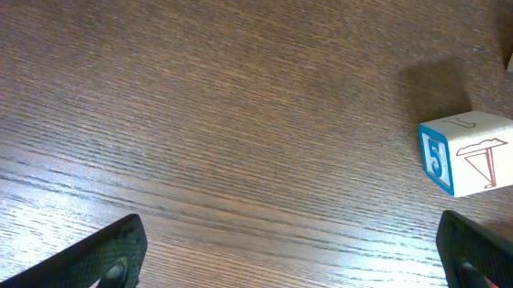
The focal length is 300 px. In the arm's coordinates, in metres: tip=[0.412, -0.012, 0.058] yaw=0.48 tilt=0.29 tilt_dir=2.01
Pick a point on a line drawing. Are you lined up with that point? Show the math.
Line drawing: at (477, 149)
Where the gripper would land: (290, 165)
Error right in the picture ~ 0.081 m
Error up in the picture ~ 0.017 m
Picture right, in the arm's axes = (cos(yaw), sin(yaw)) = (cos(0.48), sin(0.48)) = (0.887, 0.462)
Picture up, in the arm's axes = (-sin(yaw), cos(yaw)) = (-0.462, 0.887)
Move = error right * picture right + error up * picture up = 0.081 * (0.887, 0.462) + 0.017 * (-0.462, 0.887) = (0.064, 0.053) m
Goal = tip + move = (0.412, -0.012) + (0.064, 0.053) = (0.476, 0.041) m
Distance to move = sqrt(0.064**2 + 0.053**2) = 0.083 m
Lined up (within 0.02 m)? 0.083 >= 0.02, so no
